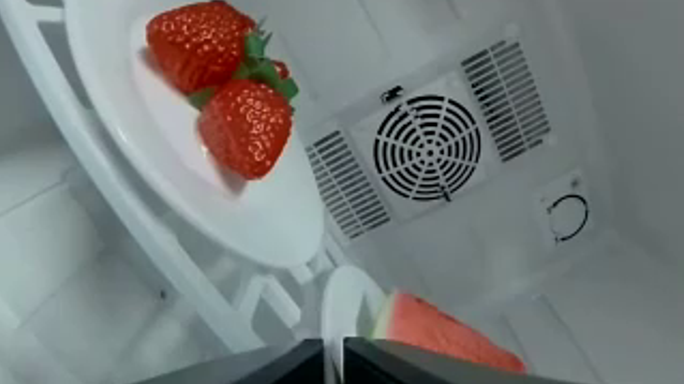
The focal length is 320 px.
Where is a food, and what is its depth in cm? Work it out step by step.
Position in the image: (245, 121)
Edge pixels: (223, 167), (264, 84)
Apparent span = √((264 − 223)² + (167 − 84)²) = 93 px
Real span ≈ 3.0 cm
Distance = focal length × real span ÷ apparent span = 320 × 3.0 ÷ 93 = 10.3 cm
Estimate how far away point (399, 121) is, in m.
0.22
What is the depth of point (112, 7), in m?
0.08
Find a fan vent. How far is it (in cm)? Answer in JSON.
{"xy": [498, 74], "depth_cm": 20.8}
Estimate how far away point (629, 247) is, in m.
0.21
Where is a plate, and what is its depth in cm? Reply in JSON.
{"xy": [136, 116], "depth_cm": 7.5}
